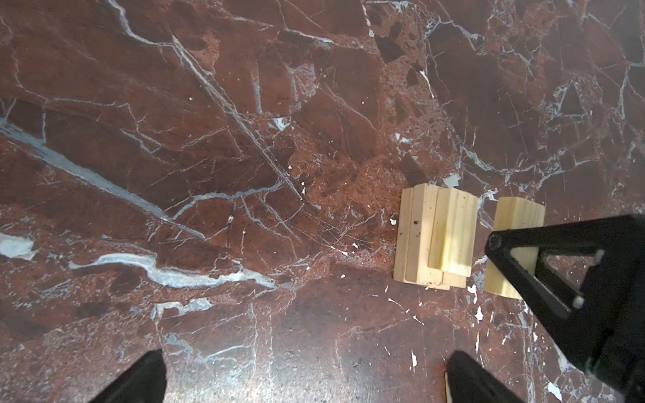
Which one's nearer, point (91, 348) or point (407, 191)?
Point (91, 348).
Let me know the depth of point (339, 299).
224 millimetres.
How far into the scene is point (171, 69), counting from the camera?
194 millimetres.
